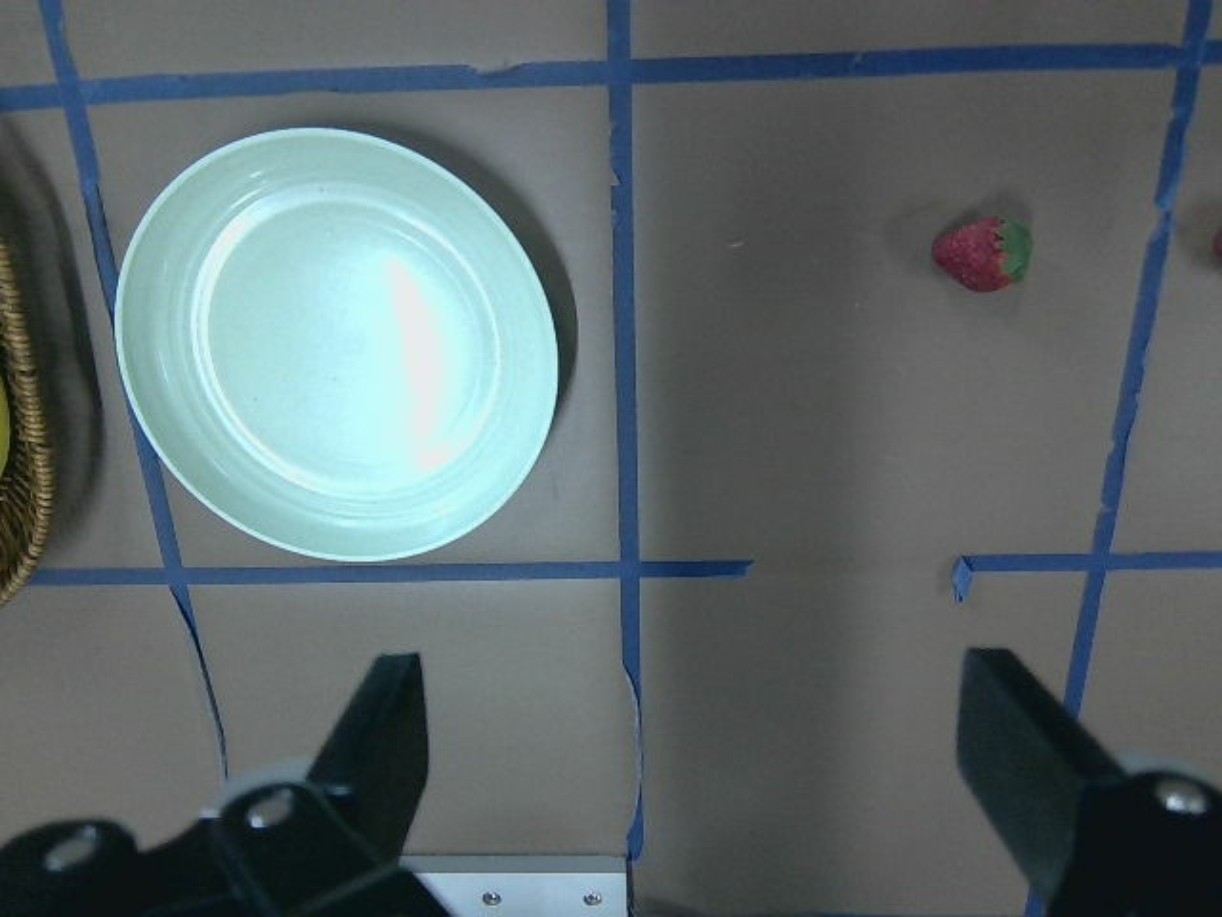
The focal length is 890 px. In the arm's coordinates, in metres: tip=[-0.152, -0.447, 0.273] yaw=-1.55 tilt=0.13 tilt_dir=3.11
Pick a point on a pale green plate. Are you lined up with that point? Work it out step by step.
Pale green plate: at (338, 342)
Going straight down, the gripper lands at: (666, 343)
Gap right in the picture: about -0.152 m
Gap up in the picture: about 0.004 m
Picture right, in the arm's axes = (cos(yaw), sin(yaw)) = (cos(-1.55), sin(-1.55)) = (0.021, -1.000)
Picture up, in the arm's axes = (-sin(yaw), cos(yaw)) = (1.000, 0.021)
Move = gap right * picture right + gap up * picture up = -0.152 * (0.021, -1.000) + 0.004 * (1.000, 0.021) = (0.001, 0.152) m
New position = tip + move = (-0.152, -0.447) + (0.001, 0.152) = (-0.151, -0.295) m
Distance to move = sqrt(0.001^2 + 0.152^2) = 0.152 m
Lined up (within 0.02 m)? 0.152 >= 0.02, so no
